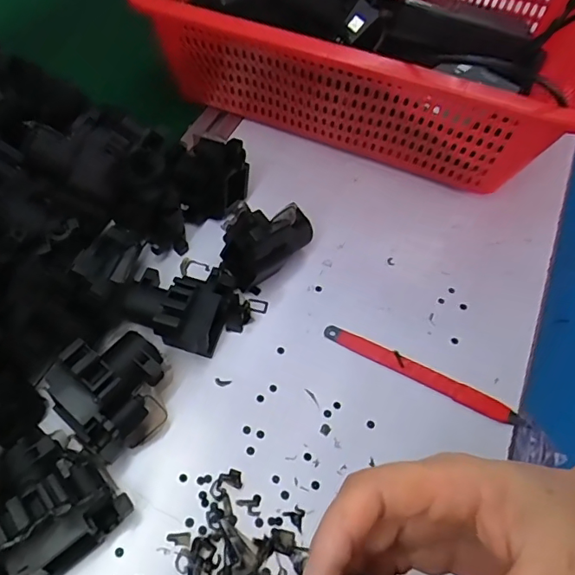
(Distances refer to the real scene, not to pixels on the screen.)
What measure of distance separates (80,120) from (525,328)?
0.380 metres

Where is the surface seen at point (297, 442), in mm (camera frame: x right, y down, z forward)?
(5, 101, 337)

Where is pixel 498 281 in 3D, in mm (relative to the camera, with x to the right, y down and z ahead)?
(163, -5, 428)

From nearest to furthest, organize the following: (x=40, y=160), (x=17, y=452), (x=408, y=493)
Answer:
(x=408, y=493)
(x=17, y=452)
(x=40, y=160)

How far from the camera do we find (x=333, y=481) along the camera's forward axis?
325 mm

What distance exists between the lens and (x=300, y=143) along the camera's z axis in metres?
0.490

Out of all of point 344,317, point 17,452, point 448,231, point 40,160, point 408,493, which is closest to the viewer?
point 408,493

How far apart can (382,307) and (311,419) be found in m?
0.107

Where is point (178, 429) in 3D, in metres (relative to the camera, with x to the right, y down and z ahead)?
(-0.073, 0.095, 0.330)

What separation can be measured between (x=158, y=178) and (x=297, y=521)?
0.249 metres

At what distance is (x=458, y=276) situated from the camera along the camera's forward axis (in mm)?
426

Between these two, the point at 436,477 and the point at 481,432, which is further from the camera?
the point at 481,432

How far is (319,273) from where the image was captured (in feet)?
1.353

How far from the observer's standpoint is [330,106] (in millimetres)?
431

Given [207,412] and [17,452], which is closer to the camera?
[17,452]

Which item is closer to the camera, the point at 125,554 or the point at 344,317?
the point at 125,554

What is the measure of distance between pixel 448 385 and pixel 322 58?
0.250 m

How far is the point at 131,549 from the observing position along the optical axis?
288mm

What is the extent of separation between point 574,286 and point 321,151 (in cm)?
104.5

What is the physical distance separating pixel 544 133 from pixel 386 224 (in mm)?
127

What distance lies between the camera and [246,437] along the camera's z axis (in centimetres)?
33.3

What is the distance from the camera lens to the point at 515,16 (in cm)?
54.5

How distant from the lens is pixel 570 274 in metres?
1.322
